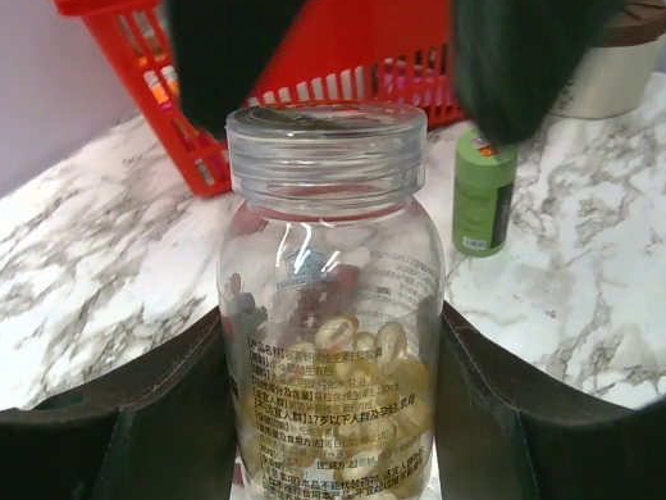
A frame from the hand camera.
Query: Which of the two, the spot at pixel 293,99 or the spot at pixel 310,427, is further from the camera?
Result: spot at pixel 293,99
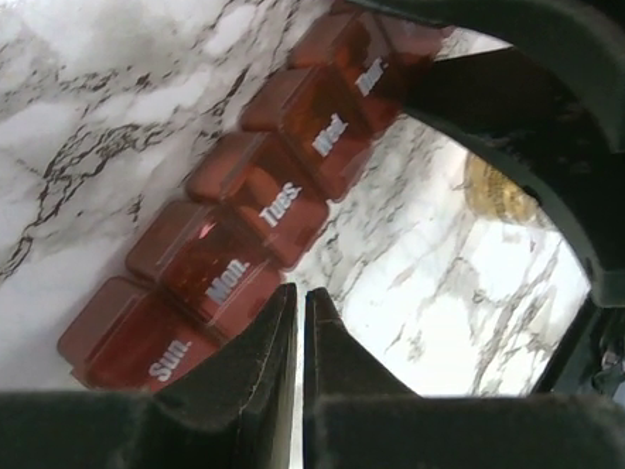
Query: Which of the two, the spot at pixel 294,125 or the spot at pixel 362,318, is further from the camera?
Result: spot at pixel 362,318
